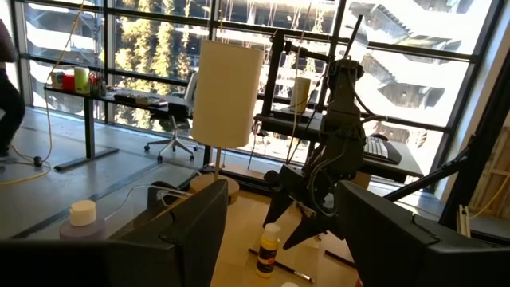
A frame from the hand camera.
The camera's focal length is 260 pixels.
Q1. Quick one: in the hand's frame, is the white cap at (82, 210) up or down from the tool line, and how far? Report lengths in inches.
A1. Down: 5.0 inches.

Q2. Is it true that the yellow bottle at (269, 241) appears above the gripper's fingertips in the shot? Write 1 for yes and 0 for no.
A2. 0.

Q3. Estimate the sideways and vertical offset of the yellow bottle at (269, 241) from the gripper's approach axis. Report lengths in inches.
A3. Right: 0.4 inches, down: 10.4 inches.

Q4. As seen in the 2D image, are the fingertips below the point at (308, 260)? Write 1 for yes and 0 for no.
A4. 0.

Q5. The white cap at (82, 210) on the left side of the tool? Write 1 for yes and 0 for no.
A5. 1

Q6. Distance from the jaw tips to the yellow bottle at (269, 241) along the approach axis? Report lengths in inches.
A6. 10.9 inches.

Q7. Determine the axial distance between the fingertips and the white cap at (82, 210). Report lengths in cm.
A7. 17.1 centimetres.

